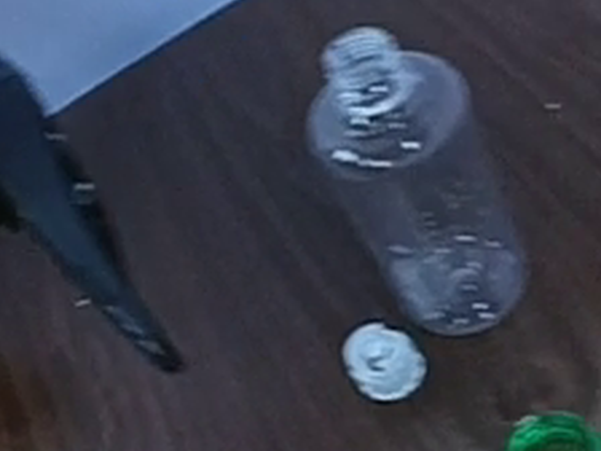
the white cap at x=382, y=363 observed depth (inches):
17.2
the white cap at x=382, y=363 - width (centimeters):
4.4
